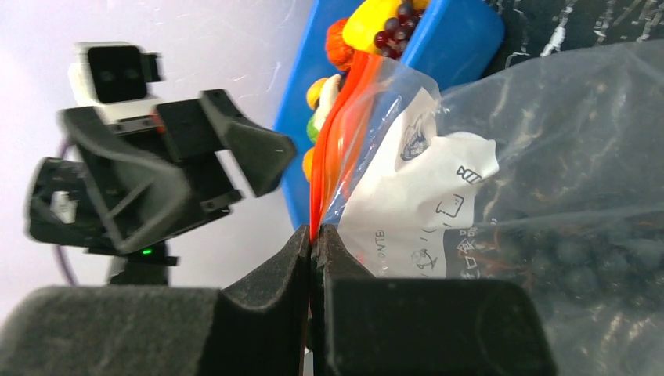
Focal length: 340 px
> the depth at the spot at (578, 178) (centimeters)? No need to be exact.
The spot at (578, 178) appears at a camera distance of 27 cm.
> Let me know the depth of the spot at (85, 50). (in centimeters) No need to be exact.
The distance from the camera to the spot at (85, 50) is 24 cm.
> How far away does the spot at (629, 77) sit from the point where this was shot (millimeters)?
Looking through the camera, the spot at (629, 77) is about 258 mm away.
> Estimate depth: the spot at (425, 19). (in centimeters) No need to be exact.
The estimated depth of the spot at (425, 19) from the camera is 29 cm.
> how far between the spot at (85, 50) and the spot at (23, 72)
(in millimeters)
The vector from the spot at (85, 50) to the spot at (23, 72) has a length of 387 mm.
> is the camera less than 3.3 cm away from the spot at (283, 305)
nope
